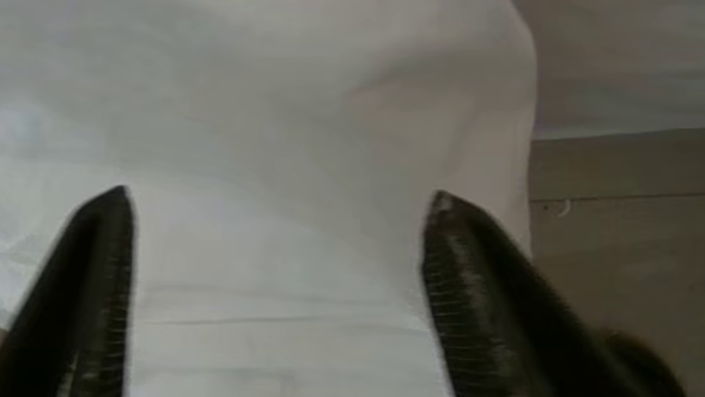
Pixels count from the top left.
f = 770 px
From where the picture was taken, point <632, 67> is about 10.3 in away.
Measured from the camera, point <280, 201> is 8.1 in away.
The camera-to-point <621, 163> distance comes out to 29.7 in.
